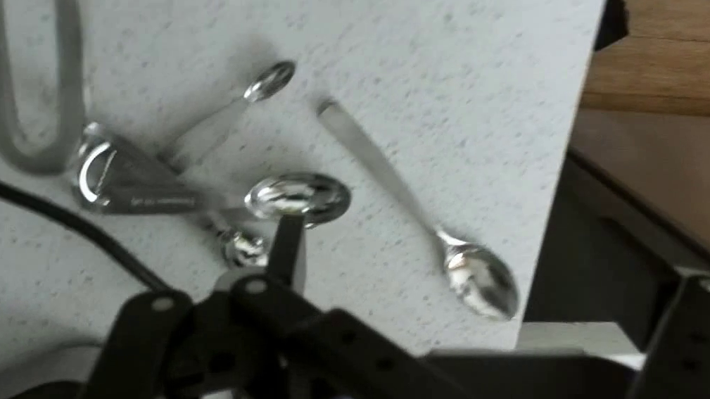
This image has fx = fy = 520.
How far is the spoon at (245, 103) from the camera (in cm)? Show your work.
Actual size ≈ 8.3 cm
Opposite edges: (168, 165), (295, 64)
Size in the image = √((295 − 168)² + (165 − 64)²) = 162 px
Depth = focal length × actual size ÷ size in the image = 520 × 8.3 ÷ 162 = 26.6 cm
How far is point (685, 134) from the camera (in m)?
1.141
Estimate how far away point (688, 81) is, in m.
1.255
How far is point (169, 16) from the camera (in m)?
0.238
